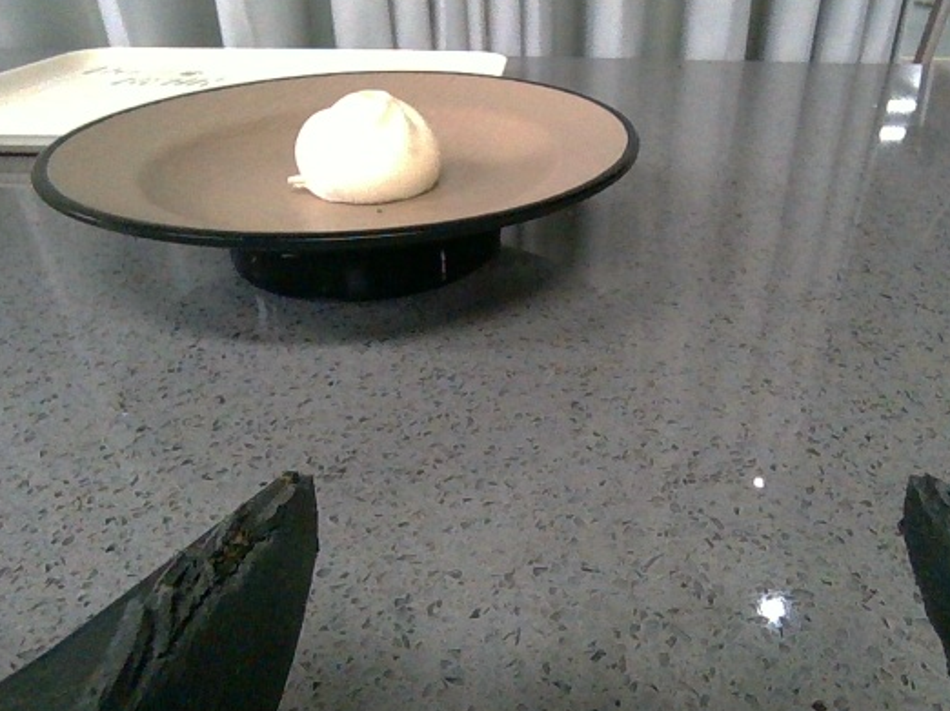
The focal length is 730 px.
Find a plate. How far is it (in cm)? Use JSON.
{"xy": [190, 170], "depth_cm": 29.5}
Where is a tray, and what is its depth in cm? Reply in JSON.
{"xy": [11, 111], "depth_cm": 49.6}
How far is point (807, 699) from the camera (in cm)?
13.4
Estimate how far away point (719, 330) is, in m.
0.251
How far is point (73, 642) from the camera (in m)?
0.067
